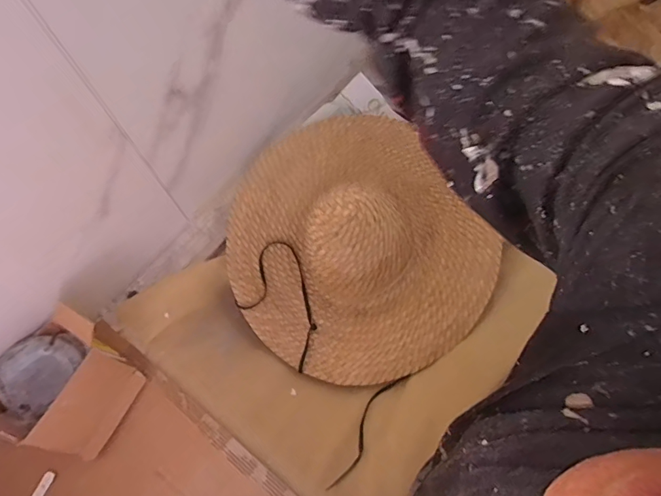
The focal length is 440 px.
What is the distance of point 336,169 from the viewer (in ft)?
2.75

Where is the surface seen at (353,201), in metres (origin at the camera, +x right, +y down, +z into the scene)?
(0.031, -0.063, 0.602)

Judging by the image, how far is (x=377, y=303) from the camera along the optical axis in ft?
2.44

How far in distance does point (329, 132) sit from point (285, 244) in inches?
8.80

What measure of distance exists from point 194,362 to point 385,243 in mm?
348

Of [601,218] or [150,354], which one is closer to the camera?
[601,218]

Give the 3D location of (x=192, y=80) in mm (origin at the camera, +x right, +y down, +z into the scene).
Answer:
(-186, -225, 597)

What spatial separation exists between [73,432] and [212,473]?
0.19 meters

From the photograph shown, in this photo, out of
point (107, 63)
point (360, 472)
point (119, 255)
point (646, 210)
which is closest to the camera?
point (646, 210)

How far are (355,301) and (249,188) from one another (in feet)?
0.88

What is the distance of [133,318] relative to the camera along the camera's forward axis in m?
0.71

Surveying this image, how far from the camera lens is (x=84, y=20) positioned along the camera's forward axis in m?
0.43

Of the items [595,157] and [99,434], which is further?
[99,434]

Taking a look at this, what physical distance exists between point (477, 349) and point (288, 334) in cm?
30.1

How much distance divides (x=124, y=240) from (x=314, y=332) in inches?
13.47

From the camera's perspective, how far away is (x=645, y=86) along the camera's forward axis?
7.41 inches

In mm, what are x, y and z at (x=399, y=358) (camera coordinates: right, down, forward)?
(107, 172, 692)

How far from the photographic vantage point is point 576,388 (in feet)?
0.70

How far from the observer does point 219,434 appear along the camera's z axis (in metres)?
0.63

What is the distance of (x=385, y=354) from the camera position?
27.75 inches

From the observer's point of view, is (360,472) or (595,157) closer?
(595,157)

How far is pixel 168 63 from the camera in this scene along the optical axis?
551mm

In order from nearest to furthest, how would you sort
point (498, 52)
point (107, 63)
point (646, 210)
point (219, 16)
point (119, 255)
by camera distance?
1. point (646, 210)
2. point (498, 52)
3. point (107, 63)
4. point (219, 16)
5. point (119, 255)
